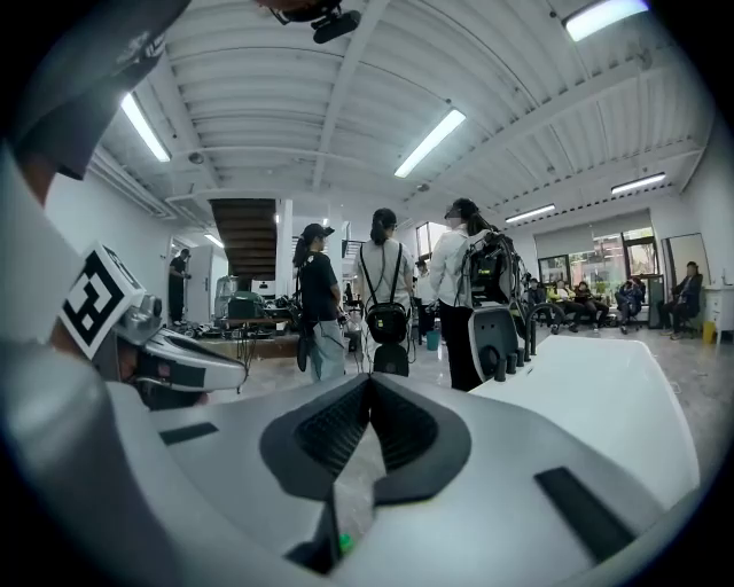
Judging from the image, how far is the surface at [387, 318] from the surface at [393, 344], in cm? Answer: 21.6 cm
At what distance from the camera does the surface at [271, 241] appear, in cm? Answer: 352.2 cm
Depth to the surface at [387, 318], please. I need it in cm. Answer: 107.0 cm
Work out how far the surface at [275, 367] is from the camera's viewpoint. I need it in cm. Answer: 205.3 cm
Of the surface at [393, 344] and the surface at [449, 151], which is a longer way from the camera? Answer: The surface at [449, 151]
What's the depth of the surface at [381, 343] in this frame, in cm? Answer: 115.1 cm
Give me the range from the camera to the surface at [368, 257]. I need it in cm. Answer: 117.8 cm
